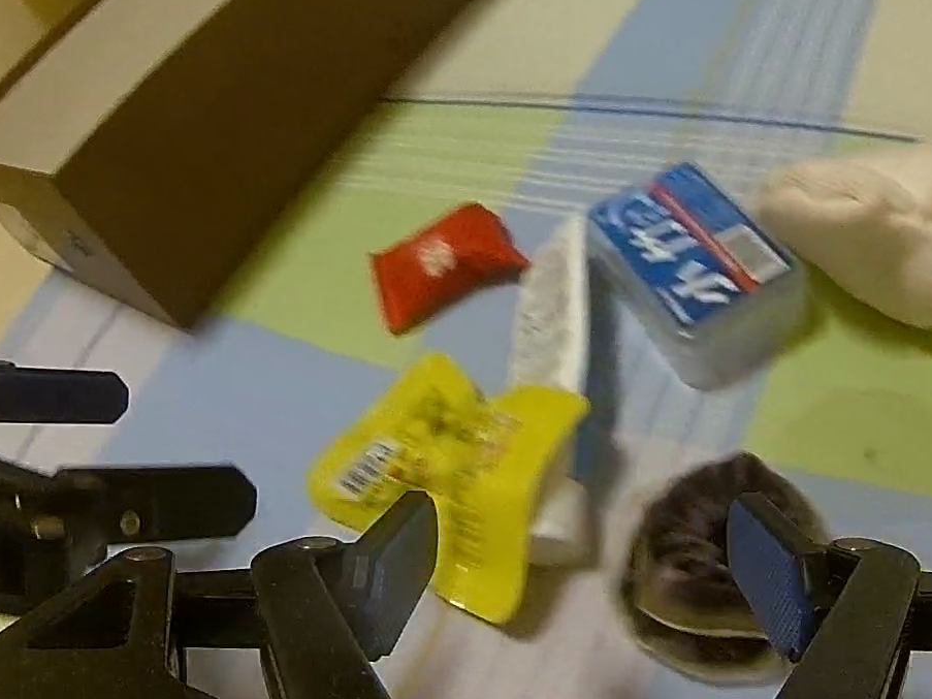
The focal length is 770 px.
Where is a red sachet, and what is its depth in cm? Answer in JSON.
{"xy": [466, 250], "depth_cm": 33.0}
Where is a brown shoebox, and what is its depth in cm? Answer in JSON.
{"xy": [172, 115], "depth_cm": 33.4}
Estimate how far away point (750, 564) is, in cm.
11.5
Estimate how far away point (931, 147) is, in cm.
24.6
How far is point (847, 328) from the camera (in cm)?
28.2
